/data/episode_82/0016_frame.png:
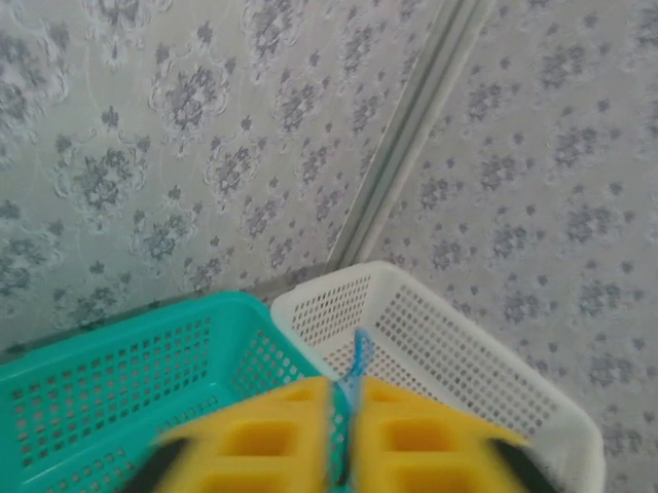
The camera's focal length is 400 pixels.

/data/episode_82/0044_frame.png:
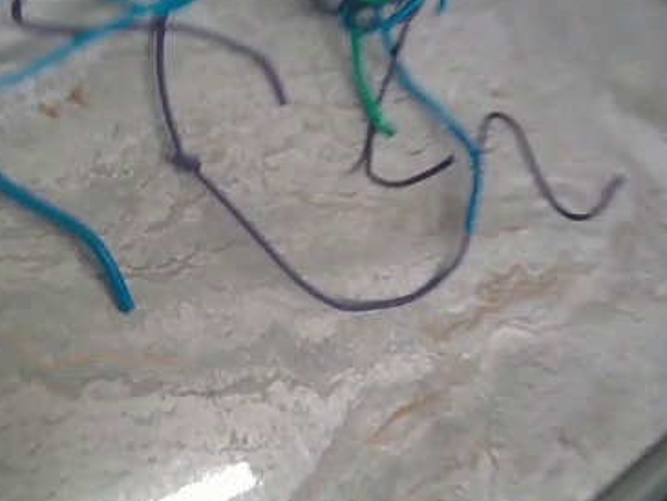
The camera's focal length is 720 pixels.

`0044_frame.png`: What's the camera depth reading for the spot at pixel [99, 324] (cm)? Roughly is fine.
15 cm

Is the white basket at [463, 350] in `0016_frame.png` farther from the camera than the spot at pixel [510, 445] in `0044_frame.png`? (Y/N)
Y

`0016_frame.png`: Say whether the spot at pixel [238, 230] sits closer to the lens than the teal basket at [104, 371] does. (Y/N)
N

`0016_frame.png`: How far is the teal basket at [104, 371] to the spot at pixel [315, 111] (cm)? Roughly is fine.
31 cm

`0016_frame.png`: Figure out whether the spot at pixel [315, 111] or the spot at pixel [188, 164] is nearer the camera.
the spot at pixel [188, 164]

